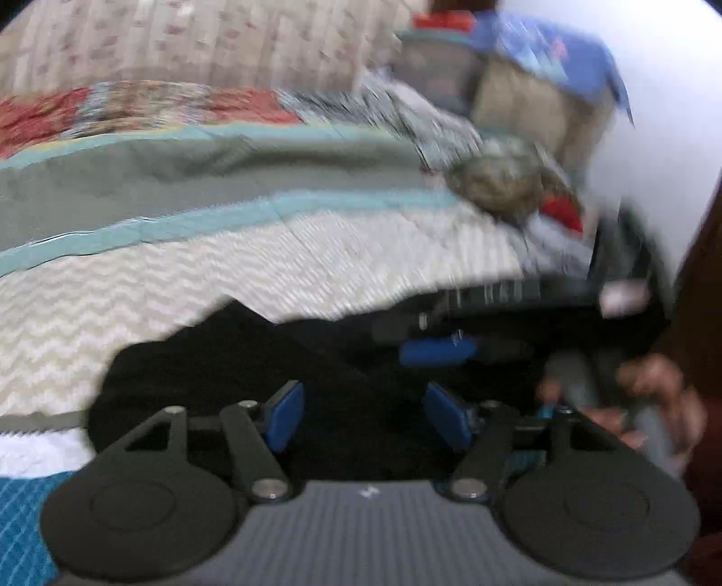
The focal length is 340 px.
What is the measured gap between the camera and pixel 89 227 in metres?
0.365

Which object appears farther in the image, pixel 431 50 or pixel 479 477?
pixel 431 50

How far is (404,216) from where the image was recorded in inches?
23.28

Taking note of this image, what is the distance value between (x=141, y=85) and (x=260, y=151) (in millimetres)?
582

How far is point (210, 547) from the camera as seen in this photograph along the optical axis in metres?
0.041

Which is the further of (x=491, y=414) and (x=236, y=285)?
(x=236, y=285)

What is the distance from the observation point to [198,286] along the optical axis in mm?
328

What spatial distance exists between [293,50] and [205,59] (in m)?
0.364

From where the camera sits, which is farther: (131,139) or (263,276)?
(131,139)

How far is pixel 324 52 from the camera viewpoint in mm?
1112

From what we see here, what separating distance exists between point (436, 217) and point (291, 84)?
103.9 cm

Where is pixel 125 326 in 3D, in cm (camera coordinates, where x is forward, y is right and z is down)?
(25.4, -22.9, 1.4)

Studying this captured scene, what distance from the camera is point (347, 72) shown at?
122.9 cm

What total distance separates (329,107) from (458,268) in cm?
88.0

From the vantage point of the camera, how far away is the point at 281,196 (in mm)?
558

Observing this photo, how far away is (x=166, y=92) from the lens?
2.333ft

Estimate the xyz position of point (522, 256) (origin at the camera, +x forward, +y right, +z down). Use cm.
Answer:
(56.8, 27.6, -10.0)

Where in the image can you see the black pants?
[252,361]
